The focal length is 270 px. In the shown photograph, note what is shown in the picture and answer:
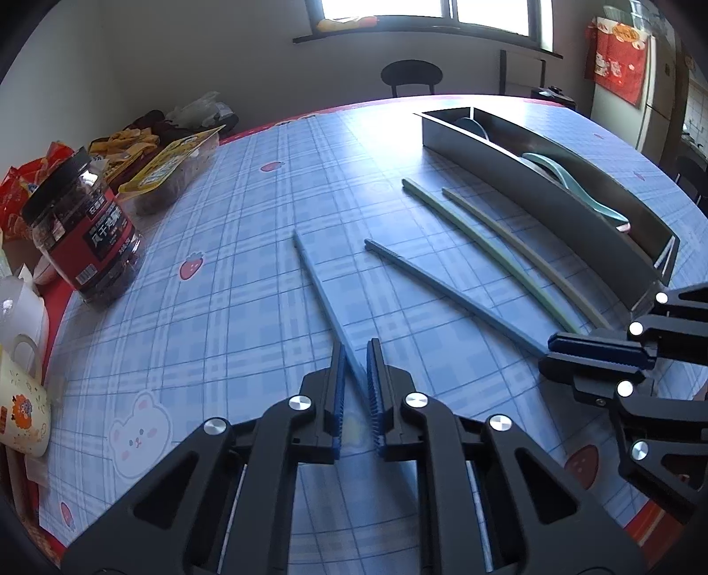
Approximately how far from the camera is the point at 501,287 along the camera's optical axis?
0.145 meters

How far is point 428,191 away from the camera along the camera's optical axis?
21.4 cm

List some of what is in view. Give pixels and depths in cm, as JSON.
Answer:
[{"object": "outer stick", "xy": [325, 293], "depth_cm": 15.9}]

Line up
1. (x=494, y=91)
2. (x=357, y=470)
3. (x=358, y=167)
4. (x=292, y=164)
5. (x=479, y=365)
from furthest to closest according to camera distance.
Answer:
(x=494, y=91)
(x=292, y=164)
(x=358, y=167)
(x=479, y=365)
(x=357, y=470)

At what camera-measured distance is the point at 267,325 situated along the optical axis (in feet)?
0.493

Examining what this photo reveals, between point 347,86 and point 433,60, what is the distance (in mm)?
442

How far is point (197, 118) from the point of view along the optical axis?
0.700 meters

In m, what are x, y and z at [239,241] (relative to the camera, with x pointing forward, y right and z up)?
(0.205, -0.092, 0.035)

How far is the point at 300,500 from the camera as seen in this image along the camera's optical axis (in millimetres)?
89

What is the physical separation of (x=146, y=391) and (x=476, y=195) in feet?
0.942

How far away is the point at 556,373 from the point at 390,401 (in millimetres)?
86

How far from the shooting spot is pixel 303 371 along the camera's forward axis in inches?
5.11

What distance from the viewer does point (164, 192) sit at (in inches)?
10.18

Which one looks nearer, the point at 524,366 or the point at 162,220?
the point at 524,366

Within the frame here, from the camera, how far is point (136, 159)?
49.4 centimetres

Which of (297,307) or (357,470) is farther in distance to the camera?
(297,307)

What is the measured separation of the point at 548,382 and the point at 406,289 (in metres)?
0.096

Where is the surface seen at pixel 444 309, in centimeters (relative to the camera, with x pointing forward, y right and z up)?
(14.2, 4.9, -1.4)
